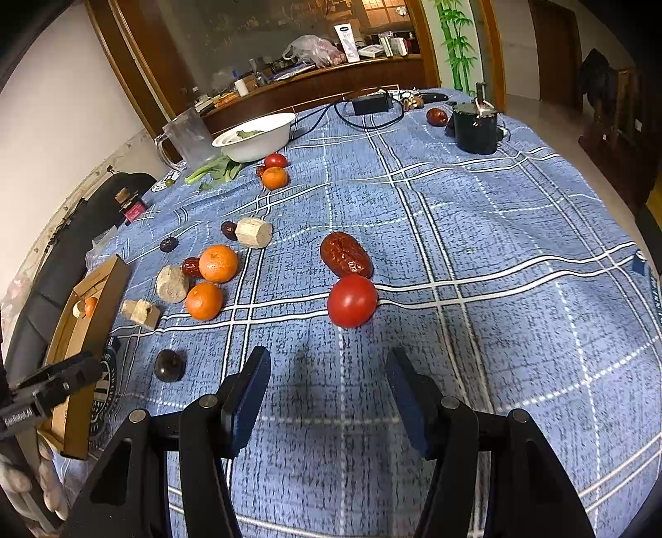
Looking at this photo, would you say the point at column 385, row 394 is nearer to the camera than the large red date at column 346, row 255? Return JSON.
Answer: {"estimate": true}
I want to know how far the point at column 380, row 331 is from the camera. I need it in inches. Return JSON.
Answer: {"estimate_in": 5.9}
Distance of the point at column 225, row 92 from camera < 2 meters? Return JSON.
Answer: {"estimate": true}
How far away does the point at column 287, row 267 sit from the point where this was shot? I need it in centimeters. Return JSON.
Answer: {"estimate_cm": 21.1}
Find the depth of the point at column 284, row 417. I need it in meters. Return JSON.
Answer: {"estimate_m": 0.134}
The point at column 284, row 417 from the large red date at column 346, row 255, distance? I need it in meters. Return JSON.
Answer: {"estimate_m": 0.111}
